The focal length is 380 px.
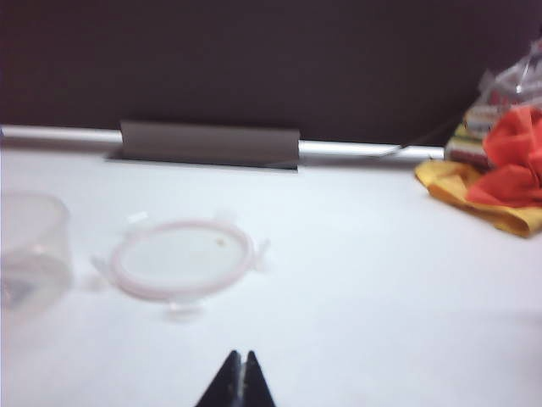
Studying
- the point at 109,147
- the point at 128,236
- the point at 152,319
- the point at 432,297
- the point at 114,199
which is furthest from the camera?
the point at 109,147

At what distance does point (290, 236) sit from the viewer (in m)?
0.49

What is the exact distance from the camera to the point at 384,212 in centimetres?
56.0

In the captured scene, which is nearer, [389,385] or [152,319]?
[389,385]

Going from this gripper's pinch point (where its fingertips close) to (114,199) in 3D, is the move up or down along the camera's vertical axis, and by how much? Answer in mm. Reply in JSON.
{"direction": "up", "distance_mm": 41}

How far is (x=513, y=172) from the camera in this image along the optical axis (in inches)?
22.10

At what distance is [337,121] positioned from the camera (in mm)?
786

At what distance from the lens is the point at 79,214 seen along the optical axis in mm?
532

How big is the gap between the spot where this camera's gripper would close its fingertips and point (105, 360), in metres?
0.26

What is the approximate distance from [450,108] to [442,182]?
0.22 meters

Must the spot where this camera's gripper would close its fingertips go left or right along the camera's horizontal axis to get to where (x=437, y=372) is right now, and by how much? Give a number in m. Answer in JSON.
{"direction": "right", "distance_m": 0.134}

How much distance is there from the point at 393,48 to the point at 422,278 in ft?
1.58

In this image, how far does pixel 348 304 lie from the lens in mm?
371

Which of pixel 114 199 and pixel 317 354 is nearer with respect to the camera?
pixel 317 354

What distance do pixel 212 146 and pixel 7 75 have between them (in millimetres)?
440

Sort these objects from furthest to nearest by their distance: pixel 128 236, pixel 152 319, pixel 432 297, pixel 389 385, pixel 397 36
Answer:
1. pixel 397 36
2. pixel 128 236
3. pixel 432 297
4. pixel 152 319
5. pixel 389 385

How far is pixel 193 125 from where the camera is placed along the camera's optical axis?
2.590 feet

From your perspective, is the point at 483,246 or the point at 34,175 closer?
the point at 483,246

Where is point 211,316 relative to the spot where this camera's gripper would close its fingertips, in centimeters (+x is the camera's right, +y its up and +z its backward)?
(-5.0, -6.7, -25.5)

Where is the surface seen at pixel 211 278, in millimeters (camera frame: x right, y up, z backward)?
(-67, -79, -402)

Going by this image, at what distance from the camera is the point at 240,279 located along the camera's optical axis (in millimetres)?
403

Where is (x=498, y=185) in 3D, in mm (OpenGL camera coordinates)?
(331, 25, -576)

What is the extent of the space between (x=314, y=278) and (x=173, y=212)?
0.781 feet

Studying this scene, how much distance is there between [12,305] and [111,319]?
96 mm

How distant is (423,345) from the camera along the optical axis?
0.33 meters

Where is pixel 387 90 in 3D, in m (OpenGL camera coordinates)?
(0.218, 0.218, -0.754)

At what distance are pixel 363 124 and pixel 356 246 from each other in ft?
1.27
